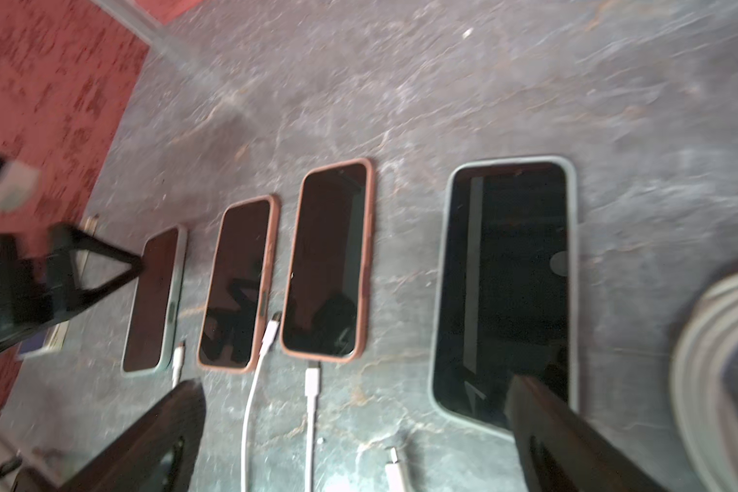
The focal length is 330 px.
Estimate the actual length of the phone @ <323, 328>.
close to 15.3 centimetres
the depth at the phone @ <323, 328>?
Somewhere near 25.0 centimetres.
